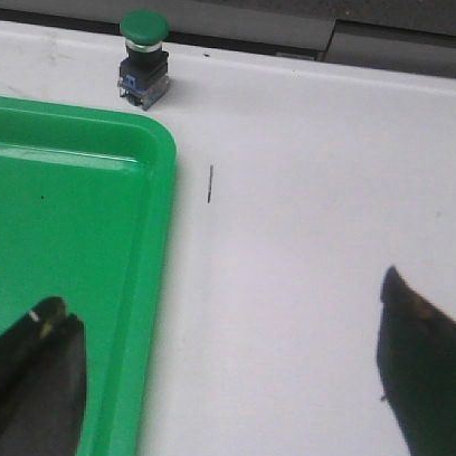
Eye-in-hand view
| width (the green button at (x=144, y=27)) | 3.6cm |
